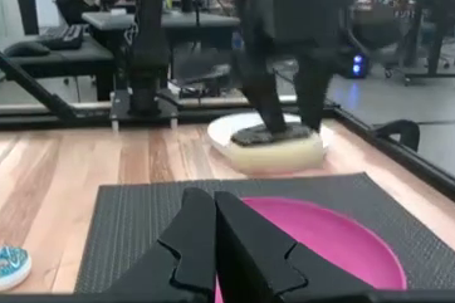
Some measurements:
**How far does the hand have to reach forward to get level with the tiny cream donut @ <3, 265>?**
around 197 millimetres

**How far does the hand have to reach forward to get level with the pink plate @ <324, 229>?**
around 248 millimetres

**distance left right from fingers to the tiny cream donut @ <3, 265>?**
160 millimetres to the left

**Estimate how far the pink plate sits to the left or right of the gripper tips.**
136 millimetres to the right

